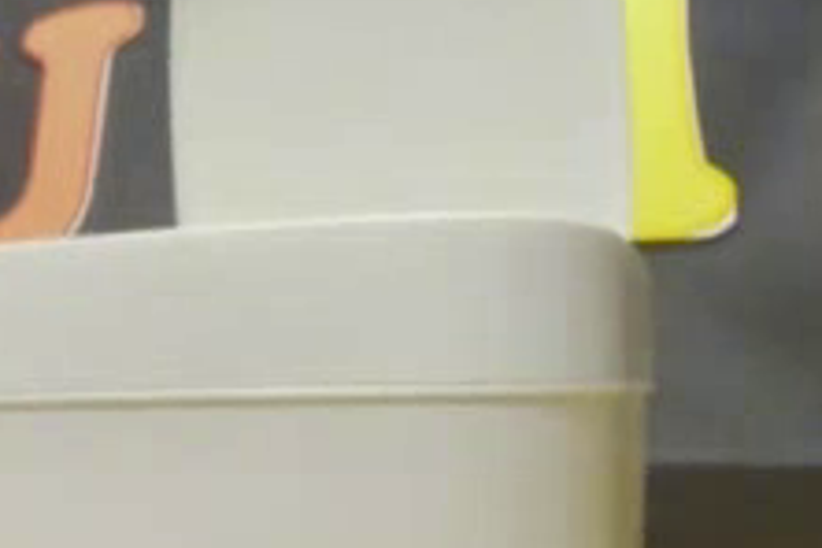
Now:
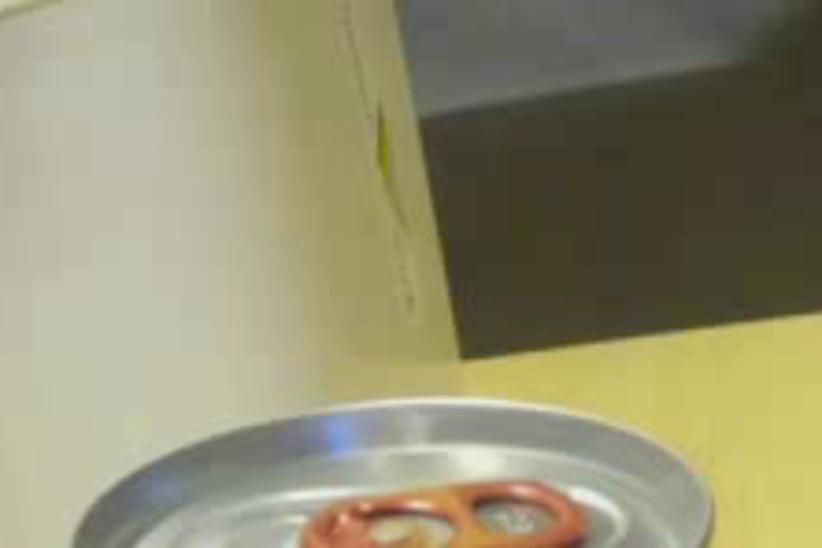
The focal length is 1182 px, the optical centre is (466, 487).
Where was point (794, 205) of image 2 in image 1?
out of view
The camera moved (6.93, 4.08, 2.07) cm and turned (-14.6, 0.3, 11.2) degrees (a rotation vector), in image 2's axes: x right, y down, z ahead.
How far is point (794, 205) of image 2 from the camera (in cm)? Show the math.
In image 1: out of view, so can't triangulate
Depth ≈ 71.9 cm
